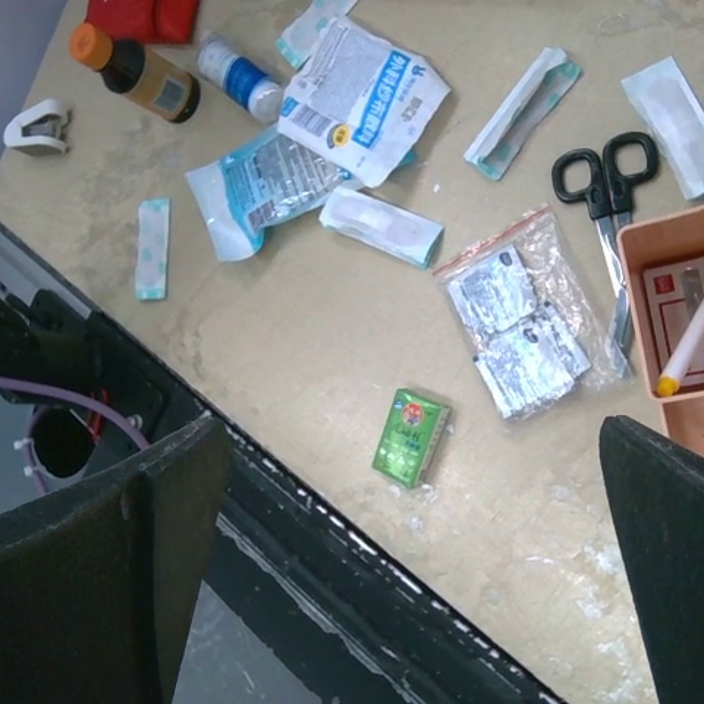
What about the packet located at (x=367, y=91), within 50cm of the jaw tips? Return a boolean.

true

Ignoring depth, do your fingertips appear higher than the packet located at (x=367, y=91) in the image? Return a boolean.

false

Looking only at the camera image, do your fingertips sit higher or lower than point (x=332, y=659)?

higher

